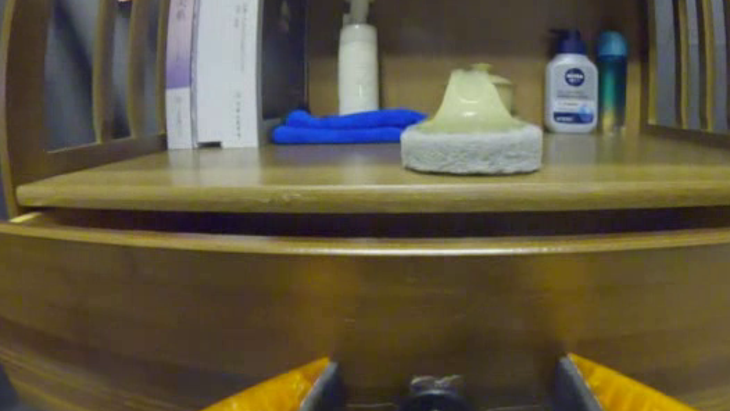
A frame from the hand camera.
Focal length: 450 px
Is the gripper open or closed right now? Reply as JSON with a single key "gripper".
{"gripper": "open"}
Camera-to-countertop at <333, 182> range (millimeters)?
208
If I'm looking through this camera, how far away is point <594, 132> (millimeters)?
474
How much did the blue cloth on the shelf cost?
I can't tell what the blue cloth cost from the photo.
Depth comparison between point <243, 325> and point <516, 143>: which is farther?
point <516, 143>
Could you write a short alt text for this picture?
A gripper with orange-tipped fingers faces a wooden drawer beneath a shelf holding a brush, a blue cloth, bottles and boxes.
